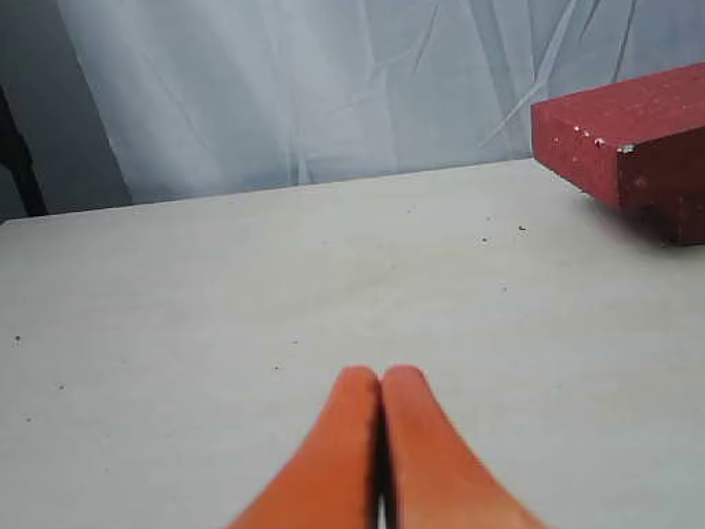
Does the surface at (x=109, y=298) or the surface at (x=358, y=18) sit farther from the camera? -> It's the surface at (x=358, y=18).
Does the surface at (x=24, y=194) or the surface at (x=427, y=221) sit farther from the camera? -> It's the surface at (x=24, y=194).
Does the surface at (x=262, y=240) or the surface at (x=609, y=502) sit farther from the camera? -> It's the surface at (x=262, y=240).
